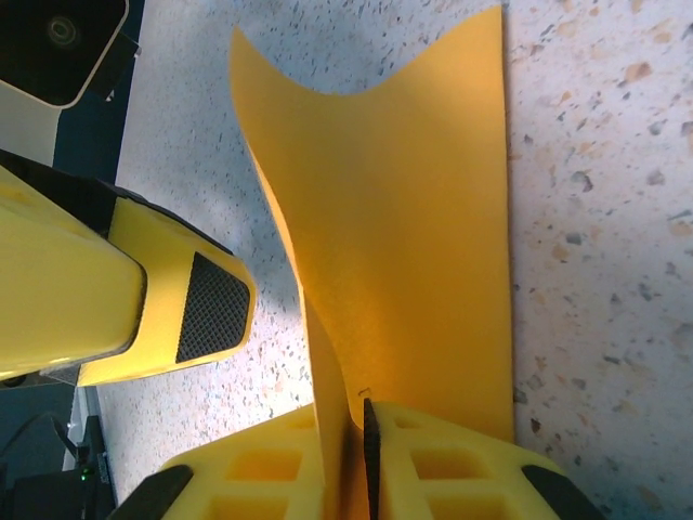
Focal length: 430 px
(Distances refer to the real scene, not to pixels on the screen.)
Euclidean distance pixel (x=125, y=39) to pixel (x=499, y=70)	12 centimetres.
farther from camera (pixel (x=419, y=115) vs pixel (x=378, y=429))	Pixel (x=419, y=115).
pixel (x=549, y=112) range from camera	8 centimetres.
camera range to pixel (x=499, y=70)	9 centimetres.
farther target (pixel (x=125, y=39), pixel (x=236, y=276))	Pixel (x=125, y=39).
